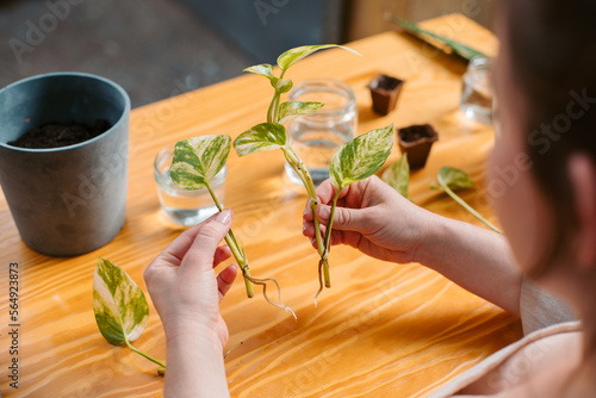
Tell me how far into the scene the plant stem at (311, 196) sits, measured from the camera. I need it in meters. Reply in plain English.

The camera sees the plant stem at (311, 196) at a depth of 0.816 m.

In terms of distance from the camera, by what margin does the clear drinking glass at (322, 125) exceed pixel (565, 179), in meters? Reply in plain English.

The distance from the camera to the clear drinking glass at (322, 125) minus the distance to pixel (565, 179) comes out to 0.403 m.

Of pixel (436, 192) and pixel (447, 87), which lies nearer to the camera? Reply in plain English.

In the comparison between pixel (436, 192) and pixel (447, 87), the closer to the camera is pixel (436, 192).

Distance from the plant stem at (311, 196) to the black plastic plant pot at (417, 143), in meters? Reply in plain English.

Going straight from the black plastic plant pot at (417, 143) to the plant stem at (311, 196) covers 0.222 m.

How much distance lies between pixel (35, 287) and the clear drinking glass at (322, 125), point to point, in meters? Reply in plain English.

The Euclidean distance from pixel (35, 287) to the clear drinking glass at (322, 125) measures 0.350 m.

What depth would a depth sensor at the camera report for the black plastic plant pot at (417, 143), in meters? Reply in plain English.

The camera depth at the black plastic plant pot at (417, 143) is 0.993 m.

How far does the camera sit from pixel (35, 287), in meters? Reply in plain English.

Seen from the camera, pixel (35, 287) lies at a depth of 0.867 m.

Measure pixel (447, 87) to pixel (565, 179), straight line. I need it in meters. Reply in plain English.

Taking depth into account, pixel (447, 87) and pixel (565, 179) are 0.568 m apart.

